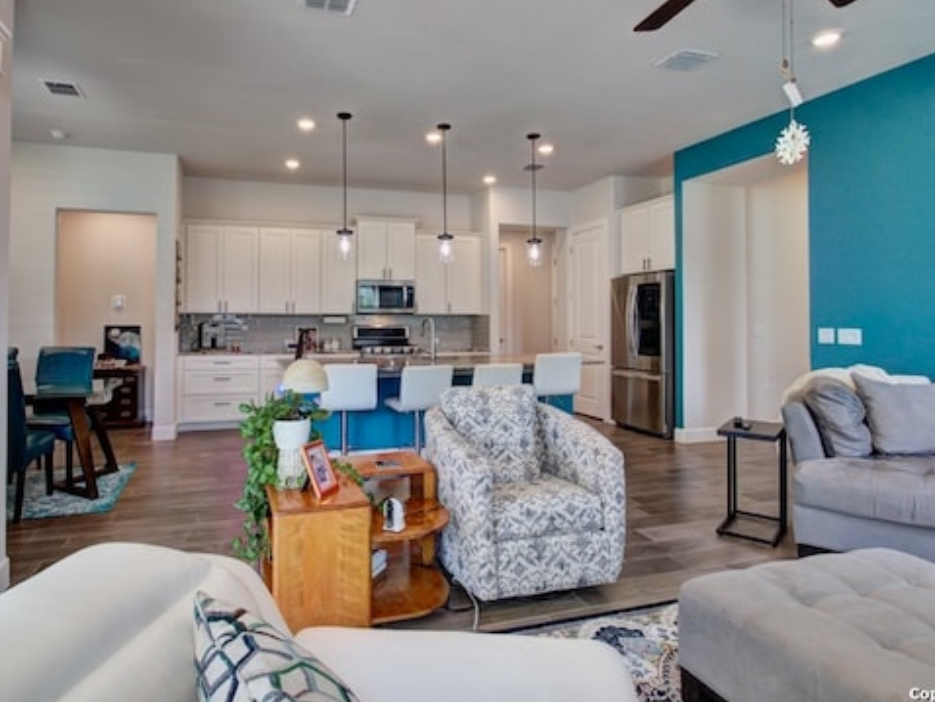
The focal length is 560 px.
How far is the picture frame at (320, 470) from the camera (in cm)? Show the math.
Edge pixels: (310, 441), (329, 497)
Actual span ≈ 21.8 cm
Span in pixels = √((329 - 310)² + (497 - 441)²) = 59 px
Distance from the camera = focal length × actual span / span in pixels = 560 × 21.8 / 59 = 206.9 cm
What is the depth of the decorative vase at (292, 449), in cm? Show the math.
Edge pixels: (292, 419), (292, 490)
Actual span ≈ 26.8 cm
Span in pixels = 490 - 419 = 71 px
Distance from the camera = focal length × actual span / span in pixels = 560 × 26.8 / 71 = 211.4 cm
